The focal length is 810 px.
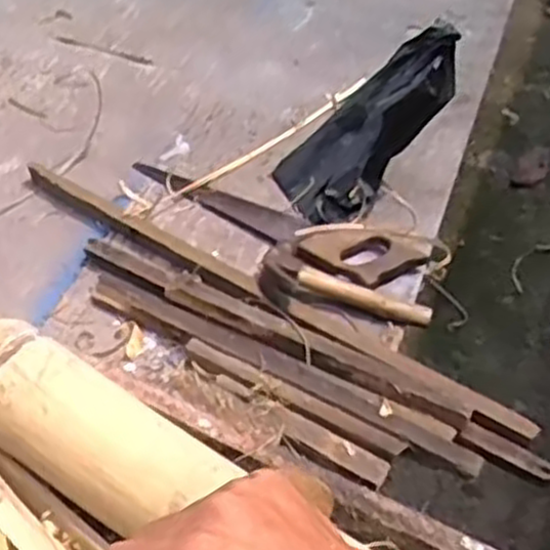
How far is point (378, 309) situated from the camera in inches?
38.52

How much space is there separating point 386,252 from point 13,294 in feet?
1.557

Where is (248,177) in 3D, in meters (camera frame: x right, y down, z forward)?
(-0.038, -0.137, 1.149)

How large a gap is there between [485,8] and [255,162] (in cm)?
51.0

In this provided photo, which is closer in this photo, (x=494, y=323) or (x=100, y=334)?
(x=100, y=334)

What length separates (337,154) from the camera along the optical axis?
1.065 meters

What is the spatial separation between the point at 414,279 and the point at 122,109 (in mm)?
506

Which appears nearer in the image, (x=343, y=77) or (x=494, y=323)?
(x=343, y=77)

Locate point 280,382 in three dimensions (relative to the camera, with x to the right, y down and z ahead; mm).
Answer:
(6, 118, 881)

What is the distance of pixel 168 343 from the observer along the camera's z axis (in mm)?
928

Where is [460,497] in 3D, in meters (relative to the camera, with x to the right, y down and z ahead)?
(0.372, 0.447, 1.619)

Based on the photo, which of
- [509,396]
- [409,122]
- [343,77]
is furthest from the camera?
[509,396]

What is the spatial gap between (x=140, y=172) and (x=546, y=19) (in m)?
1.796

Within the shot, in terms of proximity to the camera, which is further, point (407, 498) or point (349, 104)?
point (407, 498)

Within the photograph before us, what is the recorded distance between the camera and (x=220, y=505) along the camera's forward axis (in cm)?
34.2

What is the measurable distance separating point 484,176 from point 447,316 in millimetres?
462

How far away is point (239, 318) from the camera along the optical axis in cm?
91.4

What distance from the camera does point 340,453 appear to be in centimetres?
84.2

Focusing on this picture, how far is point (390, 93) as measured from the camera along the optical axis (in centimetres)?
103.6

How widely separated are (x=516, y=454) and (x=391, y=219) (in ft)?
1.204

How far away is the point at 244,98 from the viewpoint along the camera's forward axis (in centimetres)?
126.4

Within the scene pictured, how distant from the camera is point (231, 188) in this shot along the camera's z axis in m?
1.130

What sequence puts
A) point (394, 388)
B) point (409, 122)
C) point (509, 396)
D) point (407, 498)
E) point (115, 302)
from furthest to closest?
point (509, 396), point (407, 498), point (409, 122), point (115, 302), point (394, 388)
